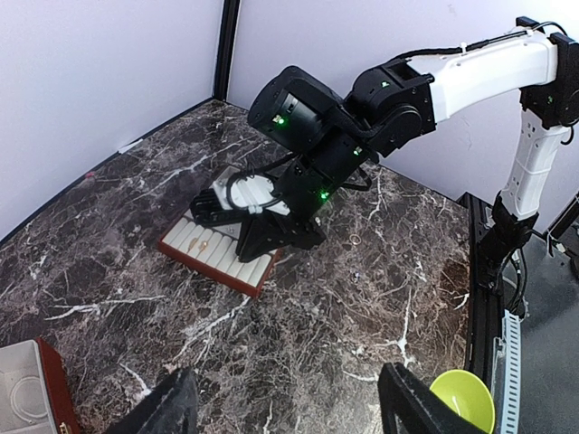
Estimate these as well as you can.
Question: I want to know how far the surface at 403,392 is from the camera. Use millimeters. Tell me briefly.
Answer: It's roughly 71 millimetres from the lens.

Question: Tell me the depth offset from the surface at 44,63 to the surface at 526,287. Use millimeters. Tell me briefly.
Answer: The surface at 526,287 is farther by 168 millimetres.

Question: Can you measure the surface at 526,287 to the surface at 120,323 in millimeters? Tell me briefly.
Answer: About 735 millimetres.

Question: Measure the straight-line distance from the surface at 44,63 to the surface at 206,161. Use millimeters. Tell me briefly.
Answer: Around 351 millimetres.

Question: Estimate the distance between the camera and the surface at 44,364. Use millimeters. Tell me briefly.
Answer: Close to 224 millimetres.

Question: How far from the camera would you say the surface at 30,208 is in millimeters? Tell me briefly.
Answer: I'd say 419 millimetres.

